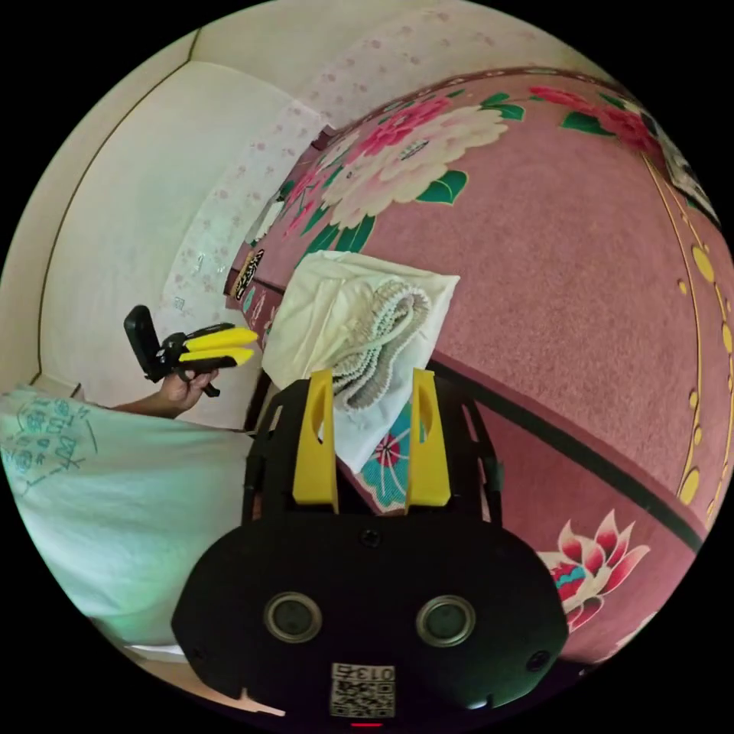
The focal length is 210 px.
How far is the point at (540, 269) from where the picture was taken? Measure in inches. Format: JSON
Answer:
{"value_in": 8.8}
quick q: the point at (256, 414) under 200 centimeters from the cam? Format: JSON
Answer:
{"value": false}
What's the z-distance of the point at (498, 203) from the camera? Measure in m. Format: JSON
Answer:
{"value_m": 0.275}
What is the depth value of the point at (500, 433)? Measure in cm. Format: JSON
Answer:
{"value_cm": 22.4}
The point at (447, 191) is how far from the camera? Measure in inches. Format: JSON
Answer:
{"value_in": 14.1}
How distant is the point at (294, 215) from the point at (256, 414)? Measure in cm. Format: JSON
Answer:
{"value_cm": 288.1}
